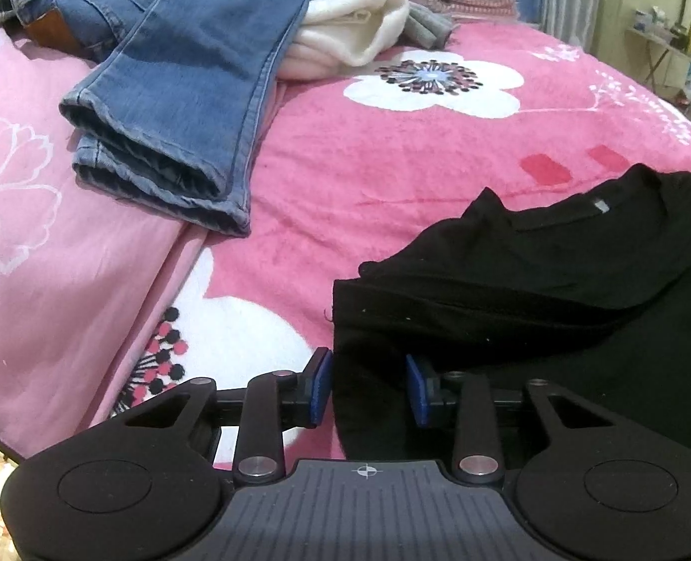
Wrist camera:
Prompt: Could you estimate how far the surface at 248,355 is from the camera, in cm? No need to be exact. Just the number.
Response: 19

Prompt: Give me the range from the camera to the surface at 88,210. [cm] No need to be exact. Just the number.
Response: 17

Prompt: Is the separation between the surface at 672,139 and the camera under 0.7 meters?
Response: yes

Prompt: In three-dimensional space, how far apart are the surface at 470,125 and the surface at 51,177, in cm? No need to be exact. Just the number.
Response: 34

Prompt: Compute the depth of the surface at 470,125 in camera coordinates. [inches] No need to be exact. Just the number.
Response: 13

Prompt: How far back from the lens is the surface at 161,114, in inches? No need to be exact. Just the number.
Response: 8

